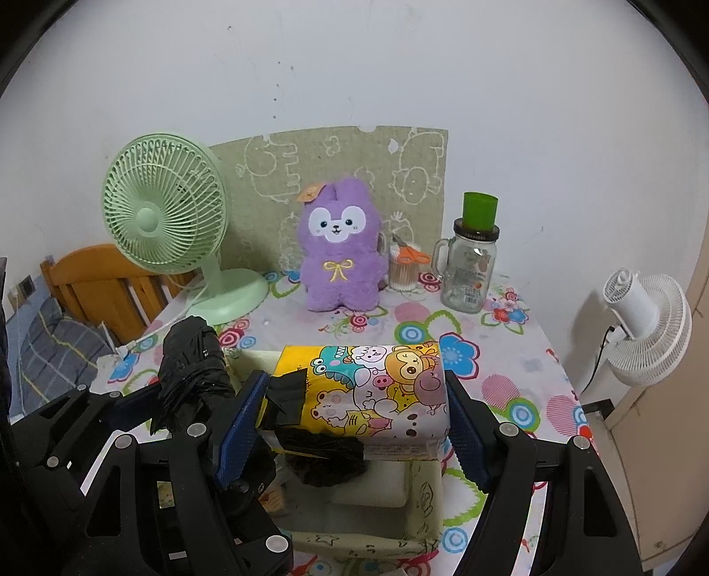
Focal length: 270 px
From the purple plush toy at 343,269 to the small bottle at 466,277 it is 18.6 cm.
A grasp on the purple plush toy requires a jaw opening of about 12.0 cm.
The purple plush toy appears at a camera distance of 40.7 cm.
